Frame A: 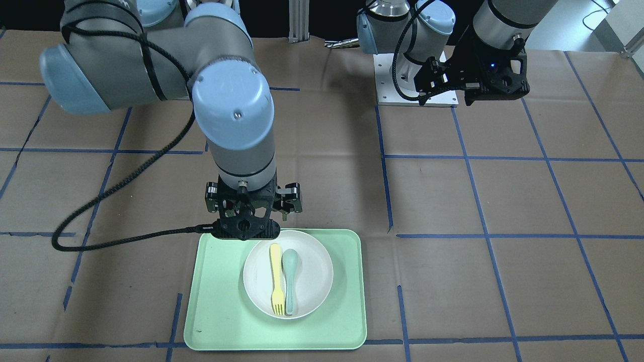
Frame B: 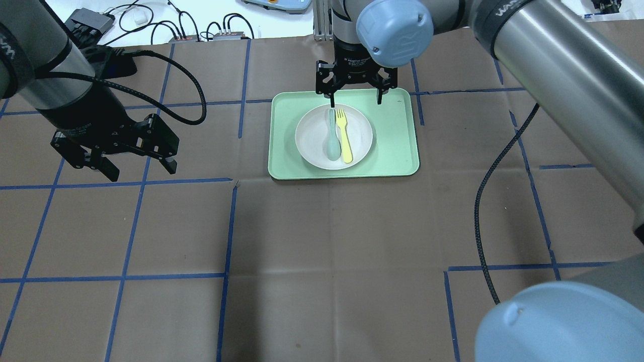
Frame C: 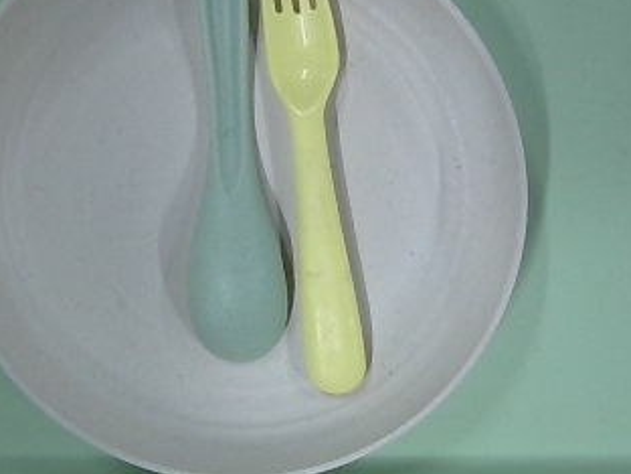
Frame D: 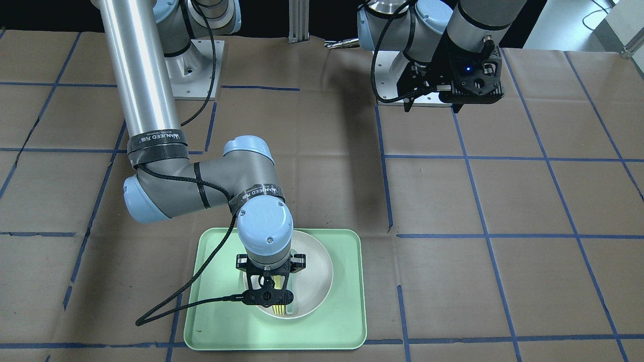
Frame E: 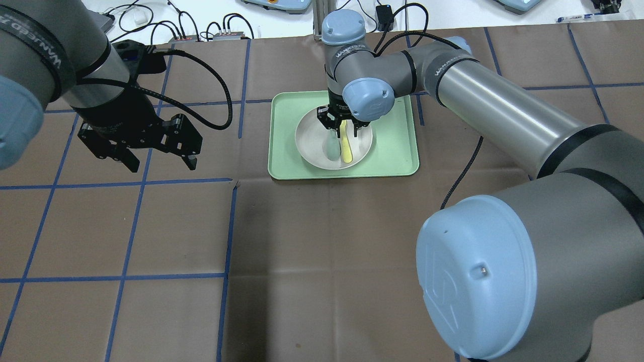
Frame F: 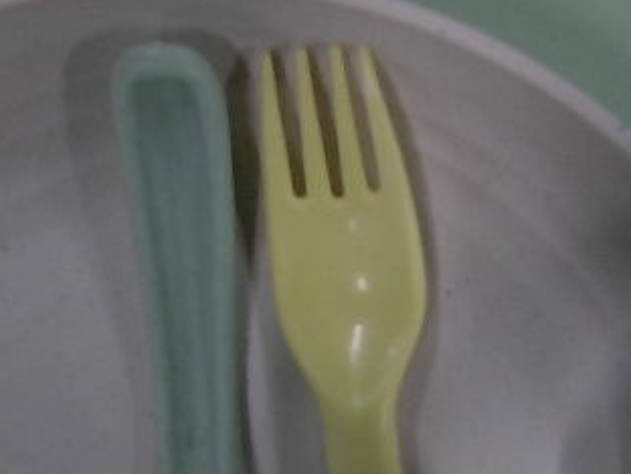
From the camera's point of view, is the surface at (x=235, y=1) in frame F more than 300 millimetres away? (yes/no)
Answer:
no
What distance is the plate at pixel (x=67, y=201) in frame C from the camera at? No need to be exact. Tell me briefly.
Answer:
It's 338 millimetres away.
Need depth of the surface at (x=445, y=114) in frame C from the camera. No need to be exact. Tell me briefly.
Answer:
334 millimetres from the camera.
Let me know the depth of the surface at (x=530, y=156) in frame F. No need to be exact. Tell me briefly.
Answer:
150 millimetres from the camera.
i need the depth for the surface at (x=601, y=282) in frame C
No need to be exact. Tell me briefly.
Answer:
Depth: 346 millimetres.
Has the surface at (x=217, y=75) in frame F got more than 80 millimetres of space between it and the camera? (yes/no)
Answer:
yes
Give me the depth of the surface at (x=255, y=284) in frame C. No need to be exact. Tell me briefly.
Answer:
It's 341 millimetres away.
